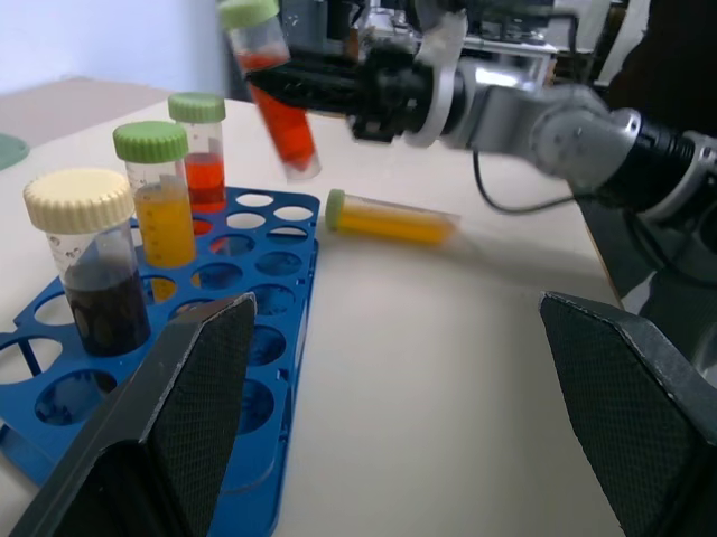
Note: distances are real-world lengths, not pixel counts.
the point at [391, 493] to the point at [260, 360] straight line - 3.4 inches
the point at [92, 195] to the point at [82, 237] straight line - 0.7 inches
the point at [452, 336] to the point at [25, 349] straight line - 9.2 inches
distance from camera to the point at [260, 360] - 8.7 inches
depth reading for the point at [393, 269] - 13.7 inches
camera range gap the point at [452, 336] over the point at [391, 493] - 3.6 inches
